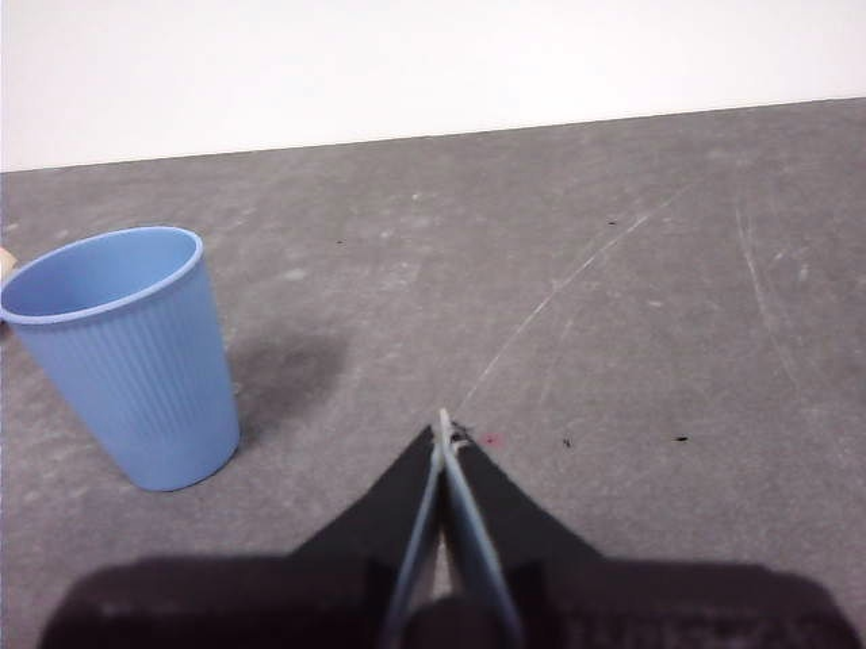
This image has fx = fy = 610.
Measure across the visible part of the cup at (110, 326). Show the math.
True size ≈ 12.2 cm
Edges: (92, 237), (145, 488)
Apparent size = √((145 - 92)² + (488 - 237)²) = 257 px
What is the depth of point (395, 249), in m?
0.487
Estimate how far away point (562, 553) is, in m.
0.080
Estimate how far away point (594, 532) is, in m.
0.249
